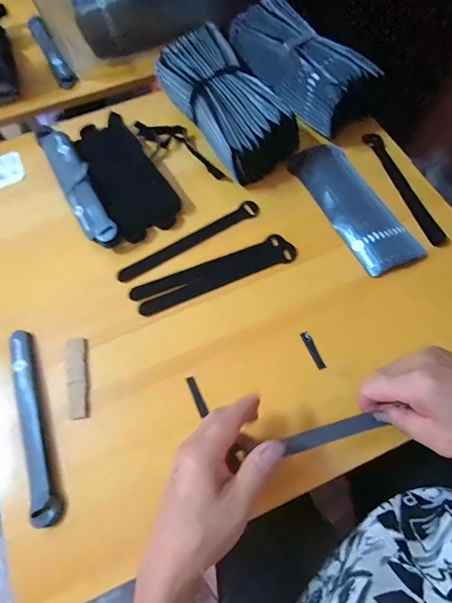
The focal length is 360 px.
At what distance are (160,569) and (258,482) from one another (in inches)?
3.26

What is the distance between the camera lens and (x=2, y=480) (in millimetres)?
355

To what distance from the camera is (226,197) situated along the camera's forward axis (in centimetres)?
48.8

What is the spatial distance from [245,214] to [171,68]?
0.219 meters

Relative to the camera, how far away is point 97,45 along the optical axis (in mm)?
583

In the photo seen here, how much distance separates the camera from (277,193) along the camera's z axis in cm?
48.8

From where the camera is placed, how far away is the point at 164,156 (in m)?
0.520

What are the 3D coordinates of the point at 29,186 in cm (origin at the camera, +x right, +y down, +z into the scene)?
(-28.7, -16.8, 53.4)

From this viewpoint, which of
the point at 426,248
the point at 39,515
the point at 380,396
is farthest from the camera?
the point at 426,248

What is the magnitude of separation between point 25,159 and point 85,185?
16.1 cm

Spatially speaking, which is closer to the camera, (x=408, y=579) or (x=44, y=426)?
(x=408, y=579)

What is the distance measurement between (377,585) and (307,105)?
20.35 inches

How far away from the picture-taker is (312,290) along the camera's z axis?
44.2cm

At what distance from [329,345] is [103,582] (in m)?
0.325

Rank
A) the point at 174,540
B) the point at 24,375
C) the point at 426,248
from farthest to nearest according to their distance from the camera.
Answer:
the point at 426,248 > the point at 24,375 > the point at 174,540

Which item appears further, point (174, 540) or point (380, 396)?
point (380, 396)

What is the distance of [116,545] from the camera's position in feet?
1.126

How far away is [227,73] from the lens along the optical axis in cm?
46.4

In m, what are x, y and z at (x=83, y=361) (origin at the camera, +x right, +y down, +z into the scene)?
(-0.155, 0.066, 0.398)

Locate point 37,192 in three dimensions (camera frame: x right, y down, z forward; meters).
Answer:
(-0.276, -0.159, 0.534)

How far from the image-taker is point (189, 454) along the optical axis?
0.859 feet

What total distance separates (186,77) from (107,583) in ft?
1.870
